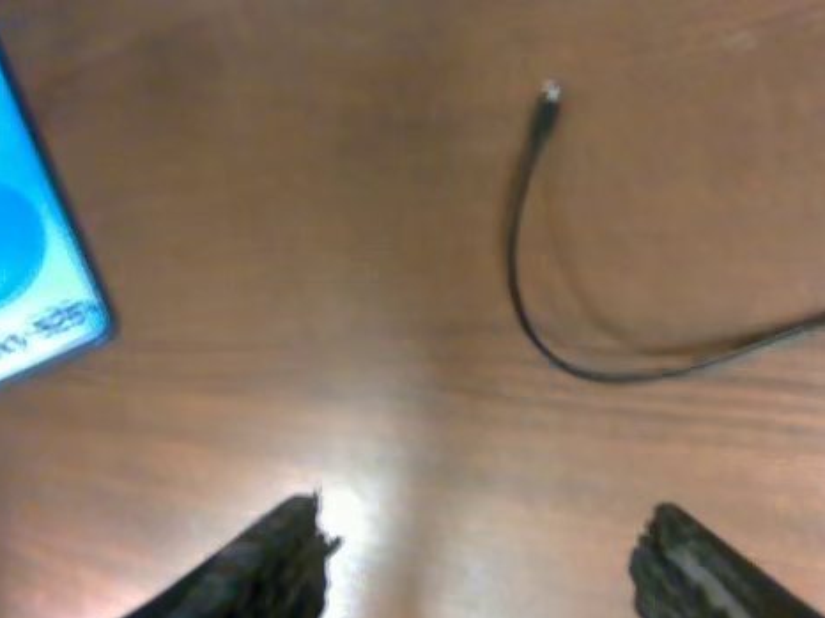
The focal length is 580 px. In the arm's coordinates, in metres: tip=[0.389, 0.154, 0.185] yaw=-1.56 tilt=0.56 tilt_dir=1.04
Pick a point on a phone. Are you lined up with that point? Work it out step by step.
Phone: pixel (18, 309)
Spot straight below the gripper: (691, 334)
Error right in the picture ≈ -0.219 m
Error up in the picture ≈ 0.018 m
Picture right, in the arm's axes = (cos(yaw), sin(yaw)) = (cos(-1.56), sin(-1.56)) = (0.011, -1.000)
Picture up, in the arm's axes = (-sin(yaw), cos(yaw)) = (1.000, 0.011)
Move = error right × picture right + error up × picture up = -0.219 × (0.011, -1.000) + 0.018 × (1.000, 0.011) = (0.016, 0.219) m
New position = tip + move = (0.389, 0.154) + (0.016, 0.219) = (0.405, 0.373) m
Length of the move = √(0.016² + 0.219²) = 0.220 m
Lined up (within 0.02 m)? 0.220 ≥ 0.02, so no
